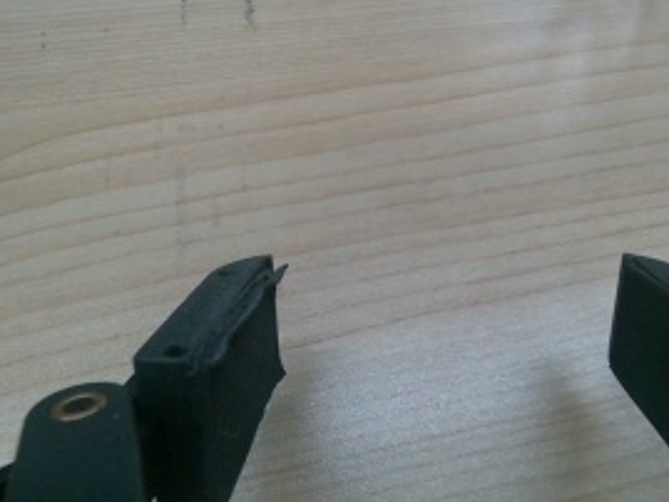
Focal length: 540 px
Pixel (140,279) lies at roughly 14 centimeters from the camera.
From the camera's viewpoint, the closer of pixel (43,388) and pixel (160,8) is pixel (43,388).
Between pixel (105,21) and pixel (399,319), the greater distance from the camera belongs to pixel (105,21).
